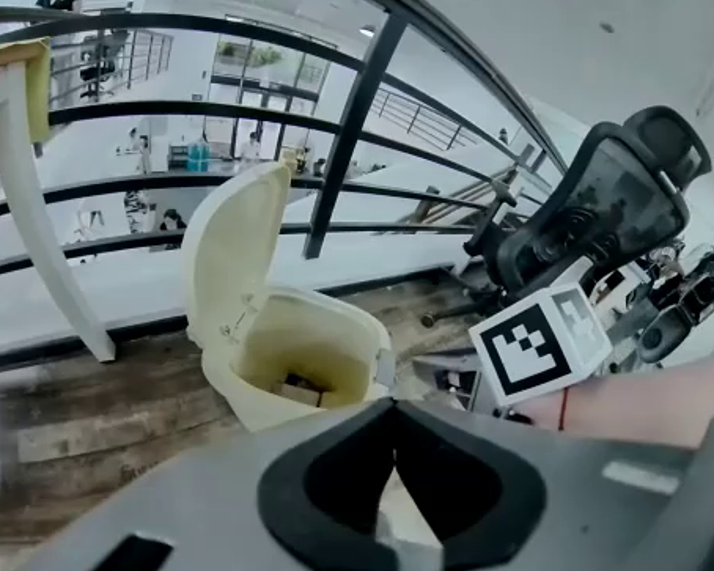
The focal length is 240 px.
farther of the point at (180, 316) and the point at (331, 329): the point at (180, 316)
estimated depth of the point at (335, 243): 108.7 centimetres
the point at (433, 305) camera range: 116.0 centimetres
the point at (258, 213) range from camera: 25.0 centimetres
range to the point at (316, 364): 59.3 centimetres
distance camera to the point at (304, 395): 61.2 centimetres
